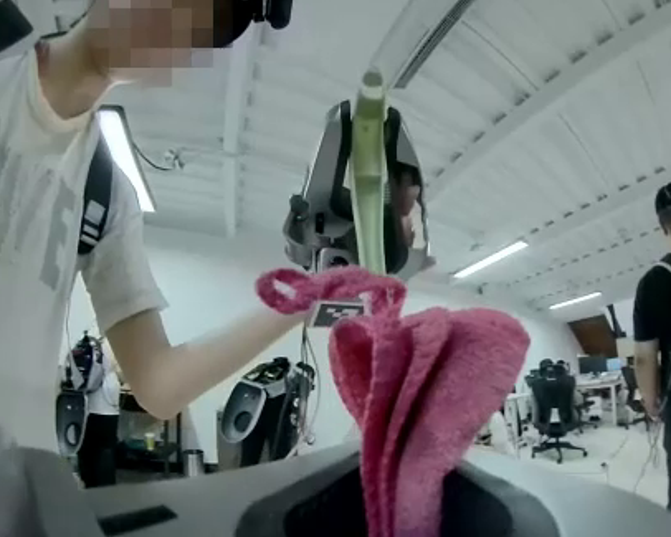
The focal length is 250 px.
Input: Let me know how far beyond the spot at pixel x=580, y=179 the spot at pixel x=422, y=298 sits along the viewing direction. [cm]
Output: Around 215 centimeters
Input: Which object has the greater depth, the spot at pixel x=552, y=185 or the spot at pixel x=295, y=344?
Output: The spot at pixel x=295, y=344
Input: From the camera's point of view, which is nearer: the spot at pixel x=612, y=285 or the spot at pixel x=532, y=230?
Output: The spot at pixel x=532, y=230
